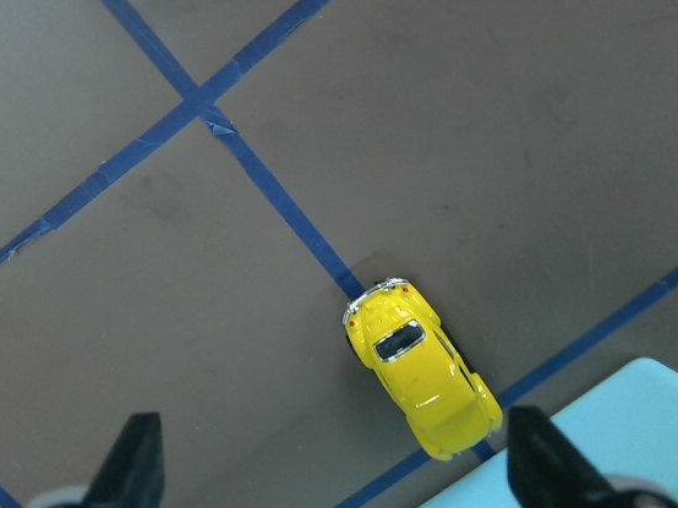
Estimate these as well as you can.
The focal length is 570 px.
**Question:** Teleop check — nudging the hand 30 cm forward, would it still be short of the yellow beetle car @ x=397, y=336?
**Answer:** nope

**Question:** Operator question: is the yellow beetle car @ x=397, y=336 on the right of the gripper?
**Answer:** yep

